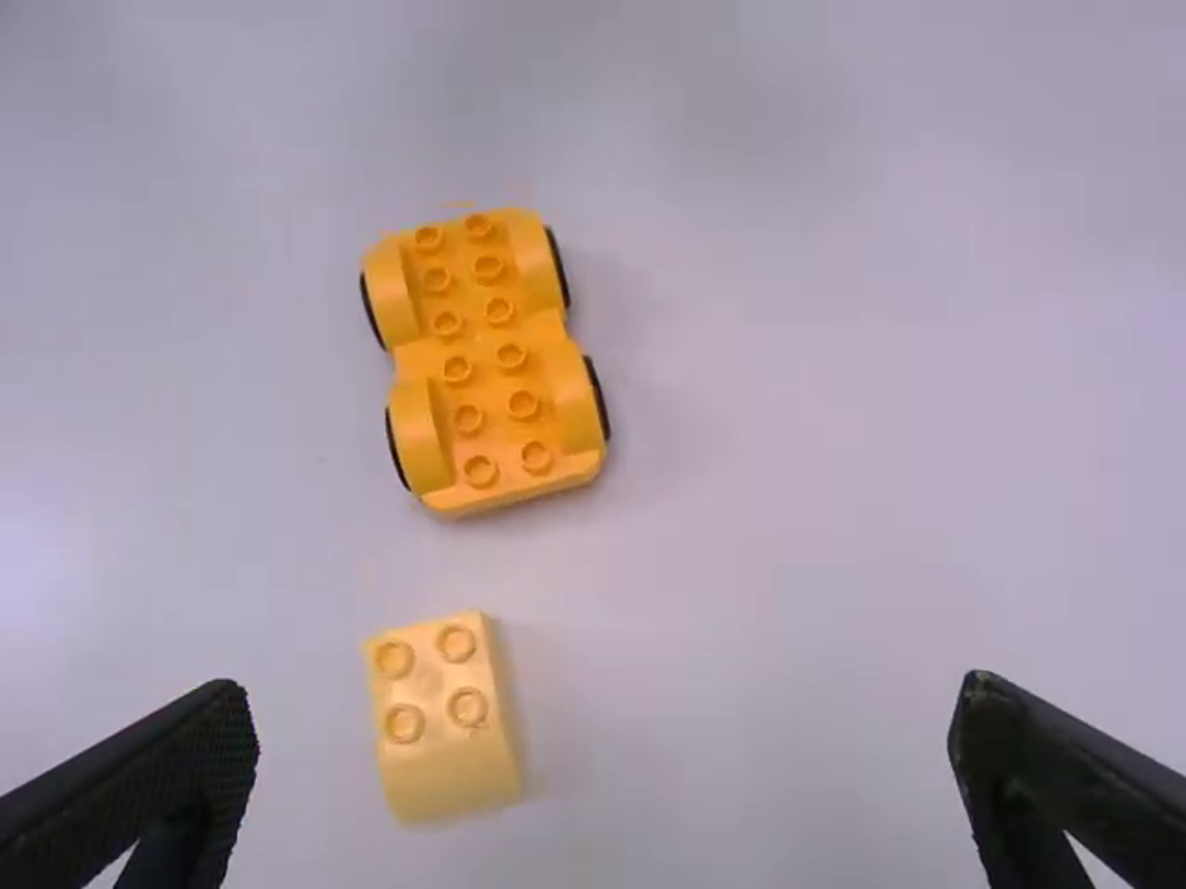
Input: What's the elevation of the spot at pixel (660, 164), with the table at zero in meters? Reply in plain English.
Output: Its height is 0.000 metres.
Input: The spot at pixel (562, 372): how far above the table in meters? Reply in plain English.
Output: It's 0.032 metres up.
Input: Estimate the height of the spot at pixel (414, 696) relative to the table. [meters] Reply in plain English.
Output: Its height is 0.020 metres.
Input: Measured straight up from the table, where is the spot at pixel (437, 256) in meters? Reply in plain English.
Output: It's 0.022 metres up.
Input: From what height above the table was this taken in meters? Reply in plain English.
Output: The camera is at 0.209 metres.
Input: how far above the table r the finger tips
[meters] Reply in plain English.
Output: I'd estimate 0.108 metres.
